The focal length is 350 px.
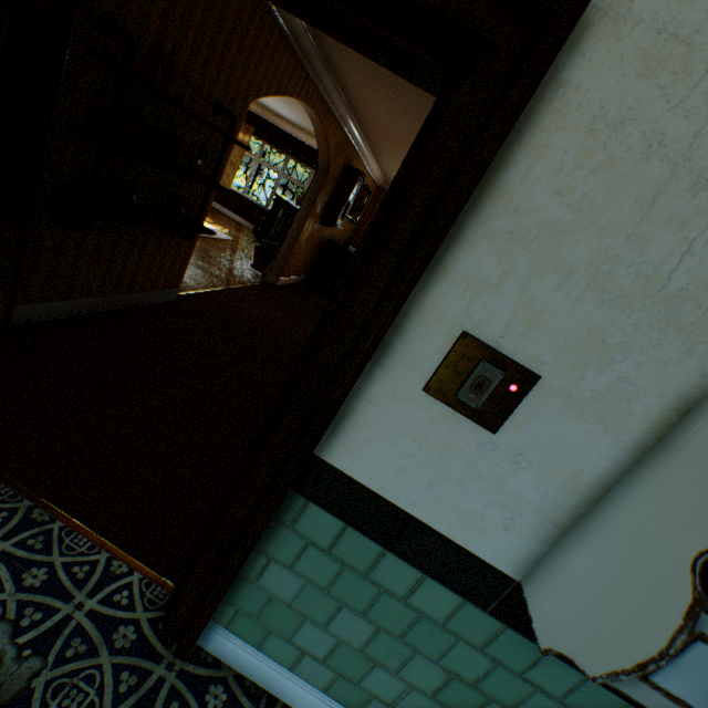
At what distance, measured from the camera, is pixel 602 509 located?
1027mm

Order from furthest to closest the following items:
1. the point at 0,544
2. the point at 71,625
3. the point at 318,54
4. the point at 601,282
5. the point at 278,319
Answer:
the point at 278,319
the point at 318,54
the point at 0,544
the point at 71,625
the point at 601,282

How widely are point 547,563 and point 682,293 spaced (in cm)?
86

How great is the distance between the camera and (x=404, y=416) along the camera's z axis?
1107mm

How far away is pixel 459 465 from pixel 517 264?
2.03 feet

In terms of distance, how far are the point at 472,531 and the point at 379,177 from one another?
10.0m

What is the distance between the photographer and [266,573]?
1.38 m

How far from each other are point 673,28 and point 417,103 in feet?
12.0

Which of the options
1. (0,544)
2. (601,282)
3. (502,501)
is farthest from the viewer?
(0,544)

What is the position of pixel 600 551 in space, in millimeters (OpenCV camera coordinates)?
(667, 535, 959)

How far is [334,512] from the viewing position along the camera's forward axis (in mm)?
1245

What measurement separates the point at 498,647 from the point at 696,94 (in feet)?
5.58

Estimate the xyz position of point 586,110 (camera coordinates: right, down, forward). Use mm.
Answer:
(547, -573, 832)

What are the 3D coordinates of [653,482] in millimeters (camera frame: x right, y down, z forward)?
(786, 338, 930)

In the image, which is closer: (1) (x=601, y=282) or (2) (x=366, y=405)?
(1) (x=601, y=282)

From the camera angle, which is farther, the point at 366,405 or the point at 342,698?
the point at 342,698

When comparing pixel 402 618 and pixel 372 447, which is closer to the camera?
pixel 372 447

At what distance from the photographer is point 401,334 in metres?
1.05

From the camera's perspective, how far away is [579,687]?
4.03 feet

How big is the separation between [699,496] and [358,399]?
0.85m

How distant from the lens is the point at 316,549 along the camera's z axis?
130cm

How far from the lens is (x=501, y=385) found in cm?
102

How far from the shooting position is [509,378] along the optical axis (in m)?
1.01
